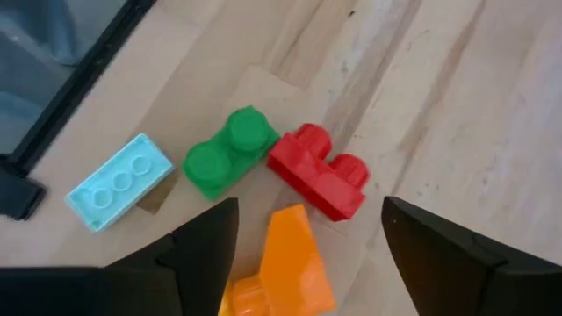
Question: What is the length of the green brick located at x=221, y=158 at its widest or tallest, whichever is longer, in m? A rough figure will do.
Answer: I'd say 0.06 m.

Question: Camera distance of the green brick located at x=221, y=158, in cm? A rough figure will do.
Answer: Roughly 16 cm from the viewpoint.

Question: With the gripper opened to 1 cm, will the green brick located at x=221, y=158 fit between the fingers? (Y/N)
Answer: N.

